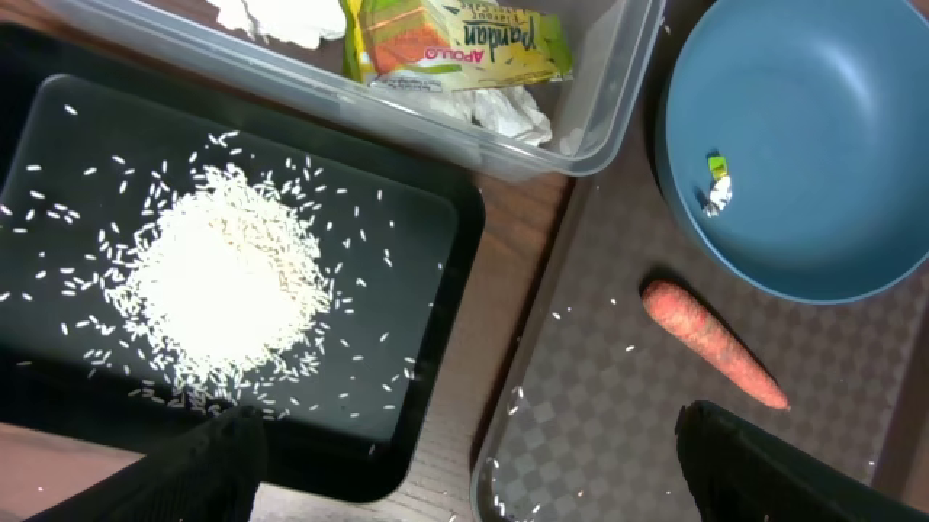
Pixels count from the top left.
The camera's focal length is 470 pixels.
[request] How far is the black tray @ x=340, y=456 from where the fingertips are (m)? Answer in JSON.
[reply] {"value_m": 0.221}
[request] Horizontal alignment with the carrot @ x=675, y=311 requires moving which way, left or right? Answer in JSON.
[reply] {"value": "right"}
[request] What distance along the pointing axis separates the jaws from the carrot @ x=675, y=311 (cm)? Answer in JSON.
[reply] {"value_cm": 17.7}
